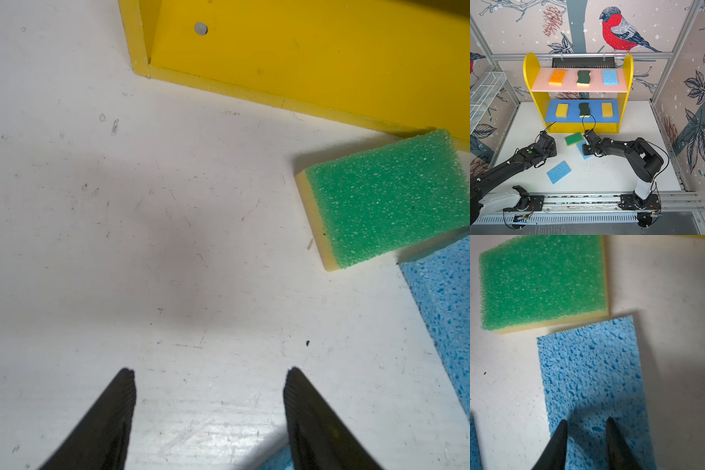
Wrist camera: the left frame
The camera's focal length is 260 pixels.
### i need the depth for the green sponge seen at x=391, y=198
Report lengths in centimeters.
18.0 cm

